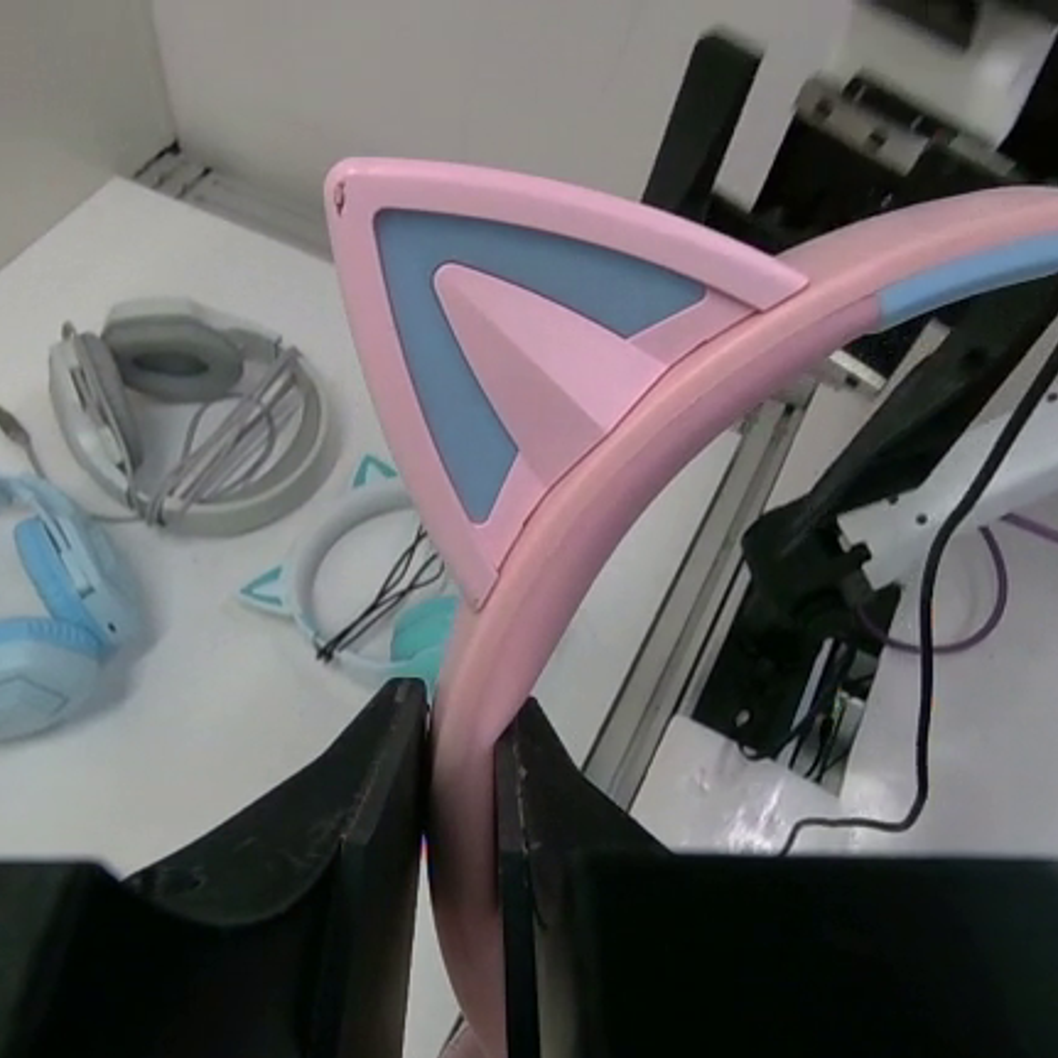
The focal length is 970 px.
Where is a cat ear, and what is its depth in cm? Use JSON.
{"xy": [516, 305], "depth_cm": 10.6}
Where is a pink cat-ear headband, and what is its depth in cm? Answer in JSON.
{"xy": [560, 337], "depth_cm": 10.7}
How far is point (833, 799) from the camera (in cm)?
68.8
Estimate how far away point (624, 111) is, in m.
0.772
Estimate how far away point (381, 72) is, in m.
0.855
